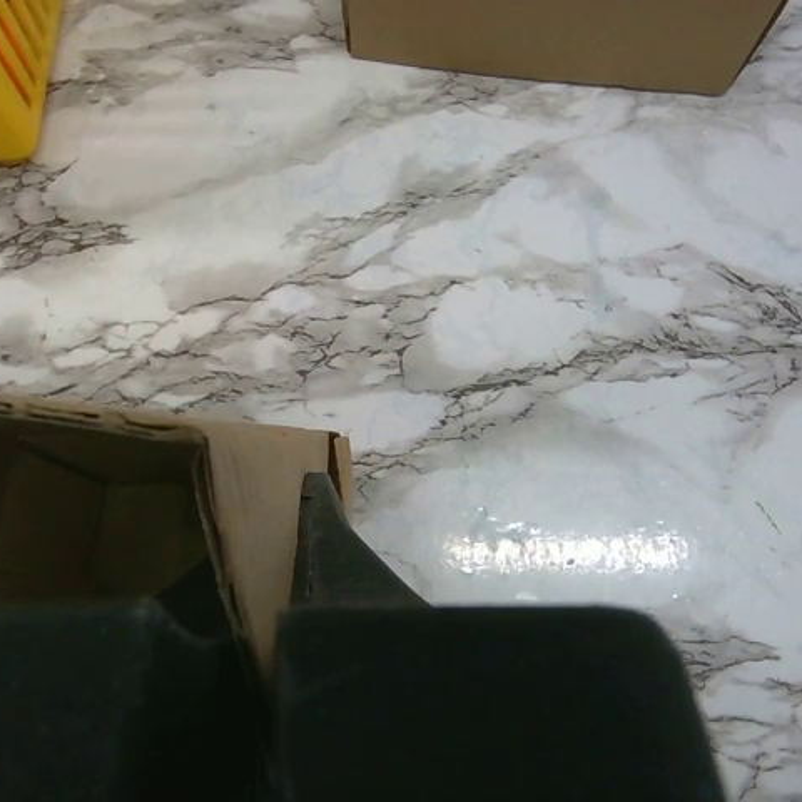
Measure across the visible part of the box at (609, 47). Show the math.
Actual size ≈ 17.9 cm
Endpoints: (350, 47), (756, 47)
Size in the image = 756 − 350 = 406 px
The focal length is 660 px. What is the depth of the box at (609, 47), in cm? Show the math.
Depth = focal length × actual size ÷ size in the image = 660 × 17.9 ÷ 406 = 29.1 cm
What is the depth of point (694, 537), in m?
0.243
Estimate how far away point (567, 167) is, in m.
0.297
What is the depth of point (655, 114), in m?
0.302
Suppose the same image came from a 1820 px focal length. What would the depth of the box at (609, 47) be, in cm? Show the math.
Depth = focal length × actual size ÷ size in the image = 1820 × 17.9 ÷ 406 = 80.2 cm
